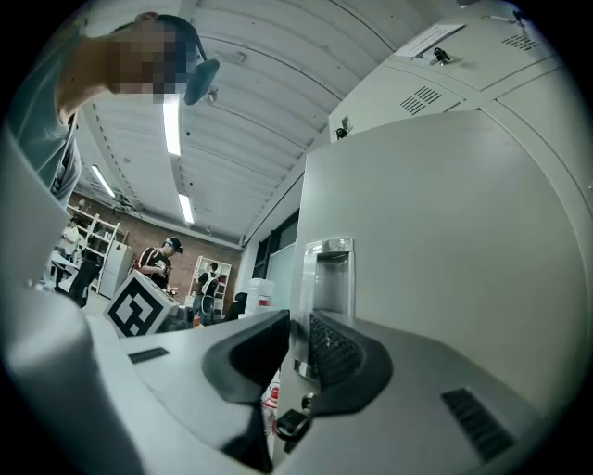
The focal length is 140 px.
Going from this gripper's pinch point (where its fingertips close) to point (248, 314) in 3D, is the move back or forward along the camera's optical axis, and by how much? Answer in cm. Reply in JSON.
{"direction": "forward", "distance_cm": 114.1}

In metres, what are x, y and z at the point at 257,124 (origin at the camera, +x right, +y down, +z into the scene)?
(-0.485, -1.356, 1.356)

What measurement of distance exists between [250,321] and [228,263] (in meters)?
4.819

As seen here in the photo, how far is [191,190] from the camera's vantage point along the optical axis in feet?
8.121

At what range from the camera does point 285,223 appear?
9.229 feet

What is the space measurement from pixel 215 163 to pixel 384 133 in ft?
8.270

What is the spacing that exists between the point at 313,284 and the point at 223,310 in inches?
179.05

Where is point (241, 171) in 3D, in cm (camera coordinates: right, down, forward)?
(-91.3, -109.3, 203.8)

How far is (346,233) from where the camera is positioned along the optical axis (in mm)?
110

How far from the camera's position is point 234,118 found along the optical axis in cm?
126.5

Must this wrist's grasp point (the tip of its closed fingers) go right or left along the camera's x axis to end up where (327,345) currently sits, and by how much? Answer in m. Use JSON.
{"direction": "right", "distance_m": 0.026}

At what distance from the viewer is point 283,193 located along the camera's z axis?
7.118 feet

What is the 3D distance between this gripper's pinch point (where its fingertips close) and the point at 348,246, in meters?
0.067

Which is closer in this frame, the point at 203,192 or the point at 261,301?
the point at 261,301

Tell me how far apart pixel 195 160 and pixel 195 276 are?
336.9 centimetres

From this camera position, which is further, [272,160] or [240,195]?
[240,195]

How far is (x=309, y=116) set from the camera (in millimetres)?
1254

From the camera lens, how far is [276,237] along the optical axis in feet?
10.400

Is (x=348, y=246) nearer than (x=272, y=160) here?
Yes

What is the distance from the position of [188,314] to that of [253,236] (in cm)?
376.0

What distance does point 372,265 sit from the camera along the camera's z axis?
98mm

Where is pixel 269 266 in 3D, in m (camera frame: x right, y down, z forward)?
(-0.618, 0.596, 2.931)

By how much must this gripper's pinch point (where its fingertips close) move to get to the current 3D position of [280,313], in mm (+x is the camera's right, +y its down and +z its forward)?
(-7, 4, -7)

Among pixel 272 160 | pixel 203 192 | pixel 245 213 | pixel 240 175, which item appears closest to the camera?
pixel 272 160

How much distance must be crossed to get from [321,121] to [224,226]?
12.350 feet

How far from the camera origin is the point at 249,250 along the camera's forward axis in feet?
12.449

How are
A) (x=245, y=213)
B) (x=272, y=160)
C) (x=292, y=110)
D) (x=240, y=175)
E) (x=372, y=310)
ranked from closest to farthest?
1. (x=372, y=310)
2. (x=292, y=110)
3. (x=272, y=160)
4. (x=240, y=175)
5. (x=245, y=213)
